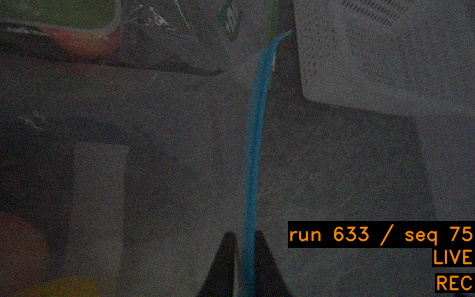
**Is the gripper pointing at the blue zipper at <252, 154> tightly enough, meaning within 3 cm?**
No

